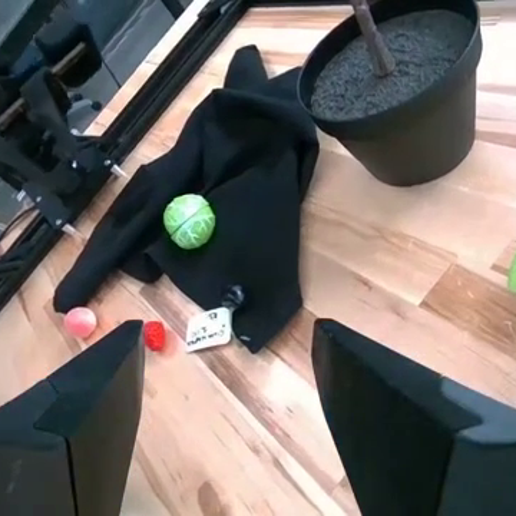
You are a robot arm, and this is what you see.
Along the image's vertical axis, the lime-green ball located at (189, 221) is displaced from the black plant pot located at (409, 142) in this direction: down.
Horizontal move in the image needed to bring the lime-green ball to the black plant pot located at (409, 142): right.
